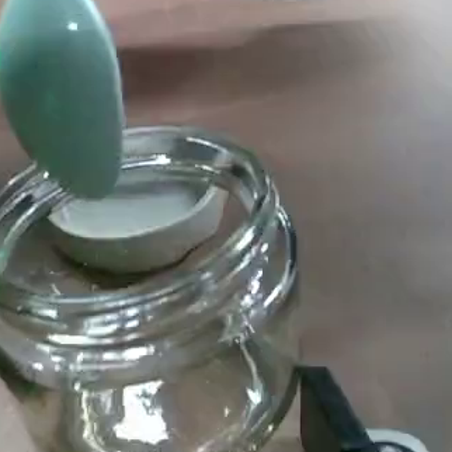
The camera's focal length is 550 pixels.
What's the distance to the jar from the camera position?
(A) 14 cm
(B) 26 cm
(A) 14 cm
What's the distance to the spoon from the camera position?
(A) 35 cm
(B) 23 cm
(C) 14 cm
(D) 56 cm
(C) 14 cm
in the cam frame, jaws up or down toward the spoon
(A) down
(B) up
(B) up
